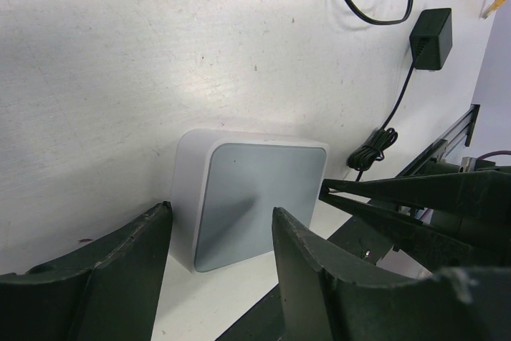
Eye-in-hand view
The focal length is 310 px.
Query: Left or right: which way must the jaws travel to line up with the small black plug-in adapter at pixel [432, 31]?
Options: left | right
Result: right
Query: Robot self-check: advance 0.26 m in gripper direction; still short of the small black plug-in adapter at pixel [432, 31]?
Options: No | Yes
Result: No
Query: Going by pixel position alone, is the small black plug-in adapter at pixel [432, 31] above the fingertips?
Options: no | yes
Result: yes
